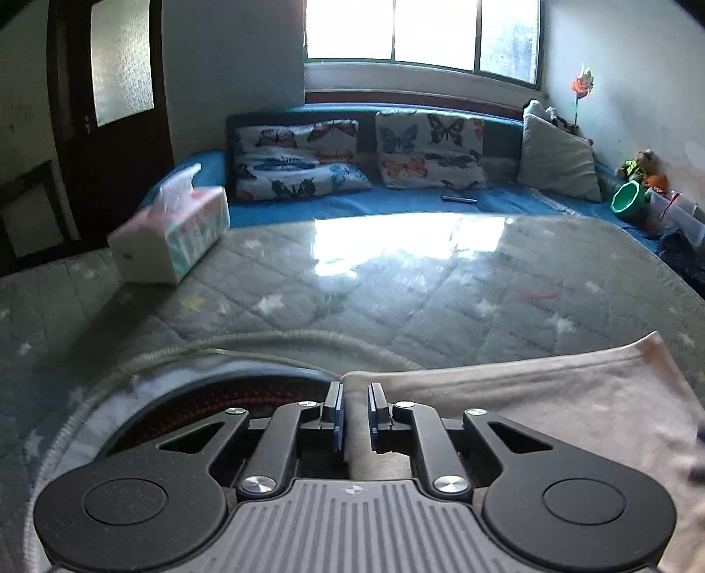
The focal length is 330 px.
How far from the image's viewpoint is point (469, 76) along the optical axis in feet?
6.731

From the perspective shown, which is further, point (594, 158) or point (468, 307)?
point (594, 158)

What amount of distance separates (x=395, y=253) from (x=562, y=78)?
9.290 feet

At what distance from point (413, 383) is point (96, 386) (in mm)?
228

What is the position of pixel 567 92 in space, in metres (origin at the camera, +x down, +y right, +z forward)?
(-1.596, 1.710, 1.882)

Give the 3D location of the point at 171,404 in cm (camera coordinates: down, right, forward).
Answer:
(7.4, -11.7, 17.9)

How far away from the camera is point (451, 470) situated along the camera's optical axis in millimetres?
63

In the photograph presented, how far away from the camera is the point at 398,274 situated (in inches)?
11.66

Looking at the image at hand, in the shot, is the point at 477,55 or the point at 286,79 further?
the point at 477,55

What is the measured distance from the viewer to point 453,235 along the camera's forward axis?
1.200ft

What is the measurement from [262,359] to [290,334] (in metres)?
0.028

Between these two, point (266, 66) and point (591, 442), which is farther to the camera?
point (266, 66)

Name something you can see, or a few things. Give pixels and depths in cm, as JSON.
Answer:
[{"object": "tissue box", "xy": [172, 234], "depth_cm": 25.9}, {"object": "quilted bed", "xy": [398, 300], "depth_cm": 26.7}, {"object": "blue couch", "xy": [398, 203], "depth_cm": 132.2}]

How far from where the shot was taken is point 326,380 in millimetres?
201

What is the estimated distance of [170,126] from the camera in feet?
4.742

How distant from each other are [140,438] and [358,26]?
262.2cm

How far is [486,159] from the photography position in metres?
1.661

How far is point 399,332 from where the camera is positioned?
236mm
